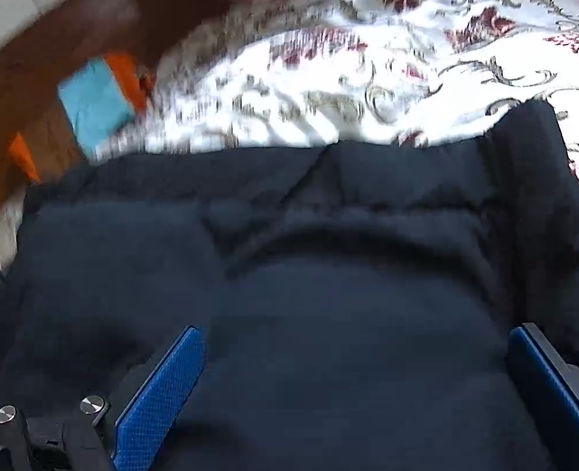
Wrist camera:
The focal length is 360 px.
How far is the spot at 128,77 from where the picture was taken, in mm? Approximately 983 millimetres
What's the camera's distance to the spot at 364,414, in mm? Approximately 96 millimetres
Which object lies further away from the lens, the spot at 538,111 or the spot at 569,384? The spot at 538,111
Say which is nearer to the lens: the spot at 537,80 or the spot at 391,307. The spot at 391,307
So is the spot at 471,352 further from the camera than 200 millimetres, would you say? No
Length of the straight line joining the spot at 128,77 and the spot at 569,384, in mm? Approximately 1219 millimetres
